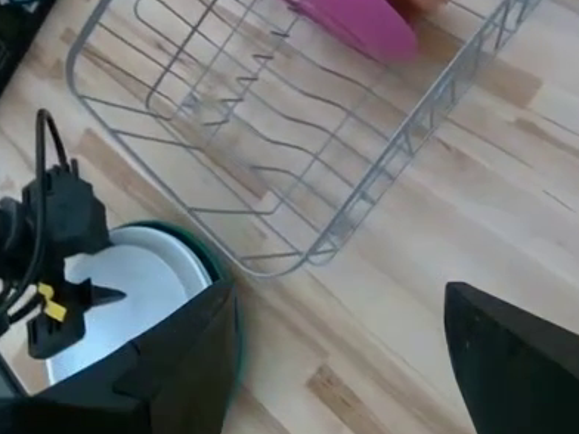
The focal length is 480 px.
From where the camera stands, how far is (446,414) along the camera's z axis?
0.39m

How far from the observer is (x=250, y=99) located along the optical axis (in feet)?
1.73

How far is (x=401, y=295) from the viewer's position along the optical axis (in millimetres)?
429

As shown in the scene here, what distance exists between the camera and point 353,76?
477 mm

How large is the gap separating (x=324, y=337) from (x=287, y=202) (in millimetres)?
138

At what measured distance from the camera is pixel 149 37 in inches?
23.80

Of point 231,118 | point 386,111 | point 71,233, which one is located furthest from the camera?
point 231,118

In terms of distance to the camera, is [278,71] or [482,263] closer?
[482,263]

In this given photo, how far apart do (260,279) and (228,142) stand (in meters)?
0.16

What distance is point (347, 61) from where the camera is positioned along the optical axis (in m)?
0.48

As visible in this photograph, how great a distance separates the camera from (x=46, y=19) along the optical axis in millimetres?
694

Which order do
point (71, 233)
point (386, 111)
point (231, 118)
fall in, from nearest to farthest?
point (71, 233) < point (386, 111) < point (231, 118)

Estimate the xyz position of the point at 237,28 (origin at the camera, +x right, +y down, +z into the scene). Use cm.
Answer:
(-6.0, -21.5, 54.8)

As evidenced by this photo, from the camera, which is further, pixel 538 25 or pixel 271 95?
pixel 271 95

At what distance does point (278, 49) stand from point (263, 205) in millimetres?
172

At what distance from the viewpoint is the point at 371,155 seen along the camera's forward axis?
458 millimetres

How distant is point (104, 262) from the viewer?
0.53m

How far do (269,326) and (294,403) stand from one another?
0.250 ft

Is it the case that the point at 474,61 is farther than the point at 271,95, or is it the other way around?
the point at 271,95

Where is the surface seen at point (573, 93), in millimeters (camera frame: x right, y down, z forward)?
(238, -103, 394)

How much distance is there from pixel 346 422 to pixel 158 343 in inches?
15.71

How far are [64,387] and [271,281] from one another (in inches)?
16.73

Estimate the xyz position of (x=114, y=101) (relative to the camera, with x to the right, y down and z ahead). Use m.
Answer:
(-0.223, -0.148, 0.615)
